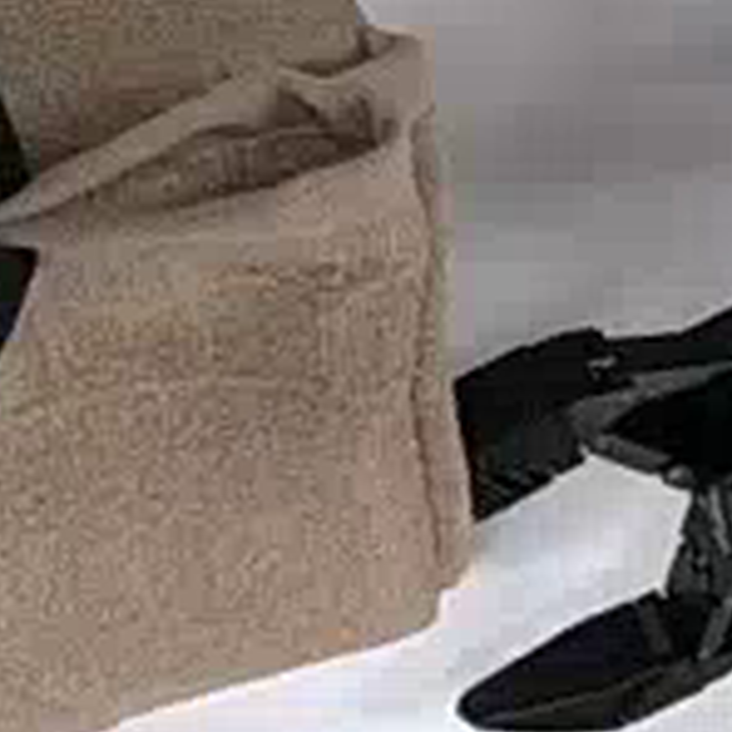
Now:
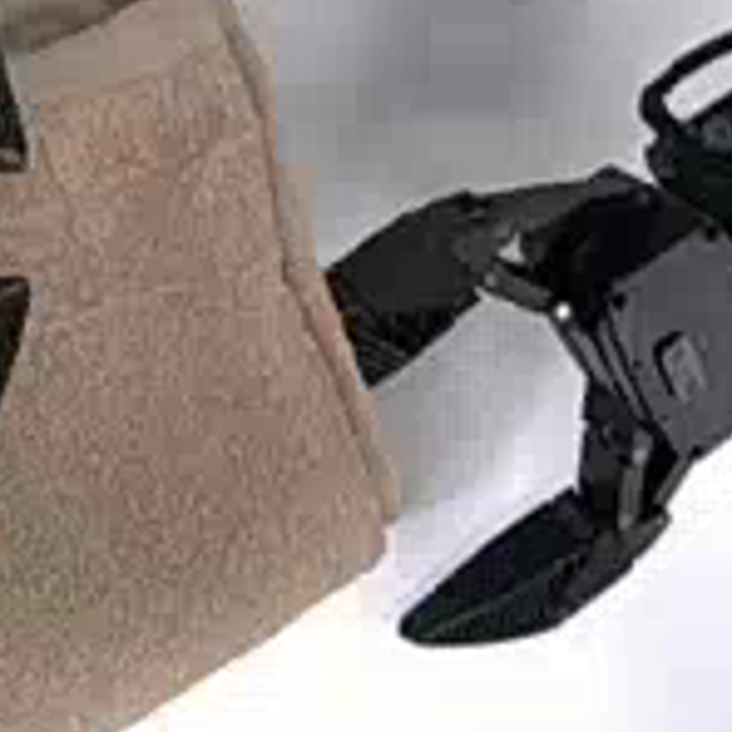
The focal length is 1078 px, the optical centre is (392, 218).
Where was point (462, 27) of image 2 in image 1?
[671, 45]
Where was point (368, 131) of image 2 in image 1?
[534, 134]
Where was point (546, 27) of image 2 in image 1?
out of view
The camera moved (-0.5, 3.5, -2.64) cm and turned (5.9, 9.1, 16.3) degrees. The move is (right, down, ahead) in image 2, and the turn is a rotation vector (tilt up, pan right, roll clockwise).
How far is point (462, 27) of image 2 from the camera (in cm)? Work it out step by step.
Match in image 1: (671, 45)
Lens distortion: small
Without the rotation = (671, 45) rotated by (-5.9, -9.1, -16.3) degrees = (452, 114)
Parallax in y = 114 - 27 = 87 px
Pixels from centre = 114 - 218 = -104 px
Depth = (focal length · move down - pixels from centre · move ahead) / parallax = (1078 · 3.5 - (-104) · (-2.64)) / 87 = (3773 - 274.56) / 87 = 3498.44 / 87 = 40.2 cm
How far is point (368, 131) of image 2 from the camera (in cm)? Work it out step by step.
Match in image 1: (534, 134)
Lens distortion: small
Without the rotation = (534, 134) rotated by (-5.9, -9.1, -16.3) degrees = (351, 232)
Parallax in y = 232 - 131 = 101 px
Pixels from centre = 232 - 218 = 14 px
Depth = (focal length · move down - pixels from centre · move ahead) / parallax = (1078 · 3.5 - 14 · (-2.64)) / 101 = (3773 - (-36.96)) / 101 = 3809.96 / 101 = 37.7 cm
